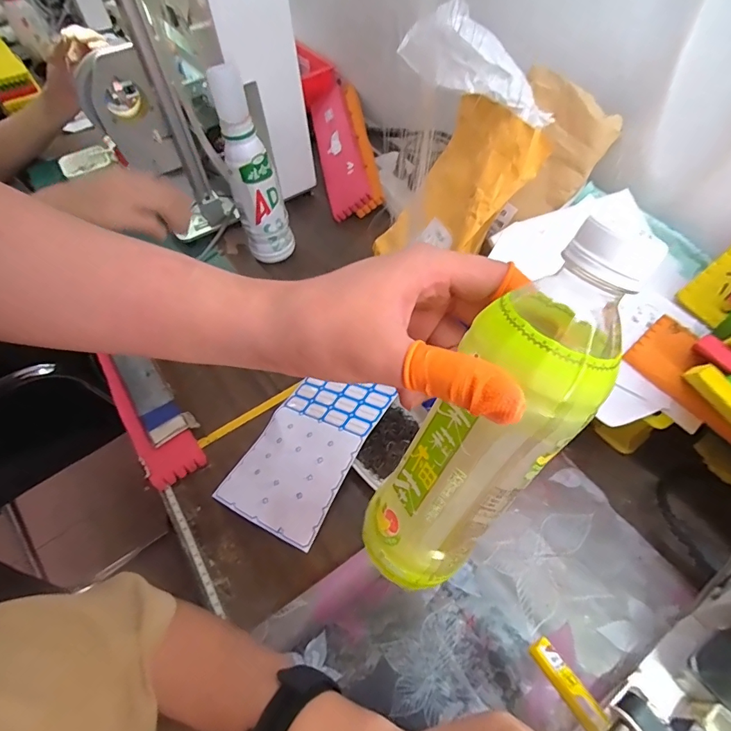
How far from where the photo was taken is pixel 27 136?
2.830ft

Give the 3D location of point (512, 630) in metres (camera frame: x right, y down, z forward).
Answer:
(0.124, 0.223, 0.363)

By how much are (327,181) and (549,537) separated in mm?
631

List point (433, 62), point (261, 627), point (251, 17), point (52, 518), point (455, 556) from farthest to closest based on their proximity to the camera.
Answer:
1. point (52, 518)
2. point (251, 17)
3. point (433, 62)
4. point (261, 627)
5. point (455, 556)

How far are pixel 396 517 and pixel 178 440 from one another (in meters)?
0.319

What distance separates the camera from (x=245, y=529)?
1.382 feet

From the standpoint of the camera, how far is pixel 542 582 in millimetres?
384

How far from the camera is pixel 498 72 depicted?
15.79 inches

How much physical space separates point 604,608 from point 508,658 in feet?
0.313

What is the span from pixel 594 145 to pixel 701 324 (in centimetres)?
21.6

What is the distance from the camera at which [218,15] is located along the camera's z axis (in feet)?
1.654

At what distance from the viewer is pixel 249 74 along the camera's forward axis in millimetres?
567

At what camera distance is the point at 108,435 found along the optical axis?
0.778m

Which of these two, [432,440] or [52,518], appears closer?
[432,440]

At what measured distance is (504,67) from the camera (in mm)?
397

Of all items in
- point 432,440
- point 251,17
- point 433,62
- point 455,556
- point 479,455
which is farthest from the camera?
point 251,17

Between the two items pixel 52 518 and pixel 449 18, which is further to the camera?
pixel 52 518

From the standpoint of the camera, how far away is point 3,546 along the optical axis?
80.1 centimetres

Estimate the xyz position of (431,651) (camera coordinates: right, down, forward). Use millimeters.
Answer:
(55, 236, 357)

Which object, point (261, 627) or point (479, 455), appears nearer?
point (479, 455)

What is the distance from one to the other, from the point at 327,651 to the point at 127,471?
3.560ft

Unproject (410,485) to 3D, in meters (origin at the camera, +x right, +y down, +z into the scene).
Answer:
(0.024, 0.064, 0.231)

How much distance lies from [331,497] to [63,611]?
215 millimetres
